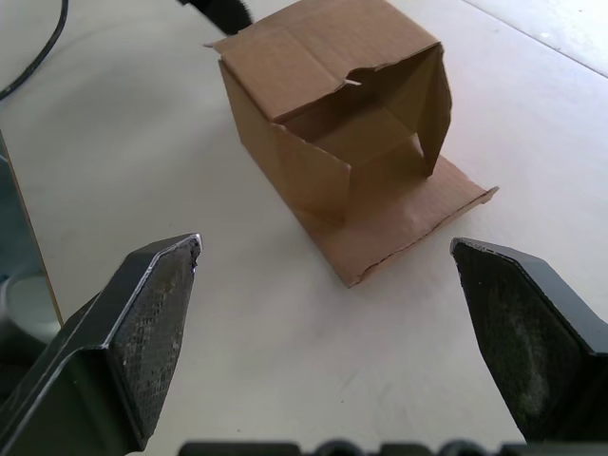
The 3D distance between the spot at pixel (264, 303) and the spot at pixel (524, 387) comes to 13cm.
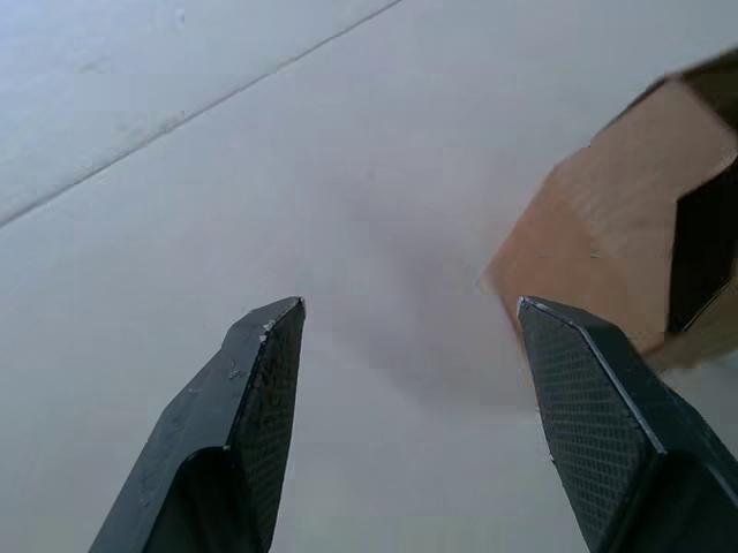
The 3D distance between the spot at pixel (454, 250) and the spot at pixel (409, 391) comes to 8cm.
